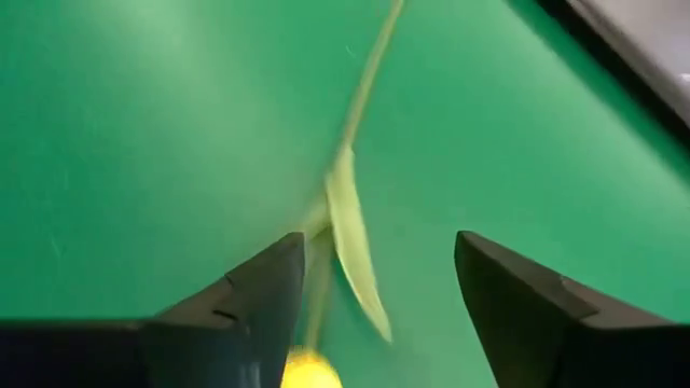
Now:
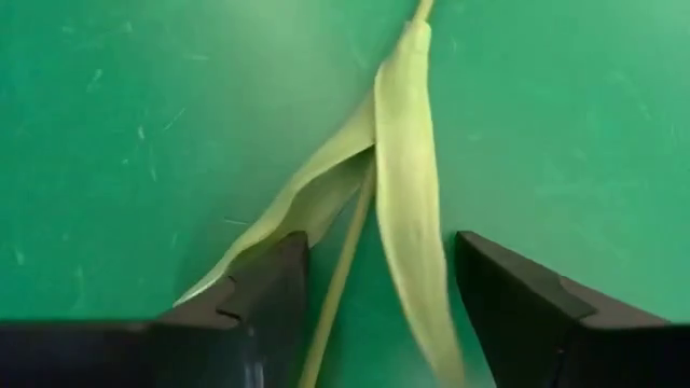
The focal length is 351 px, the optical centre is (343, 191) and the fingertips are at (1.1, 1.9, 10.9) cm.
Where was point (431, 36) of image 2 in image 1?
[355, 154]
